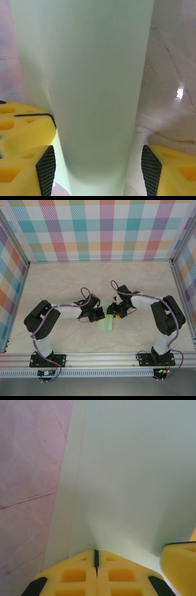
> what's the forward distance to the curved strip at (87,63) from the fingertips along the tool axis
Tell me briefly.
1.2 centimetres along the approach axis.
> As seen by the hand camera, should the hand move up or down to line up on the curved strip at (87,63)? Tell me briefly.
Up, in its own frame.
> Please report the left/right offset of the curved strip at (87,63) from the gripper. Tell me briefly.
Should be 0.5 centimetres left.
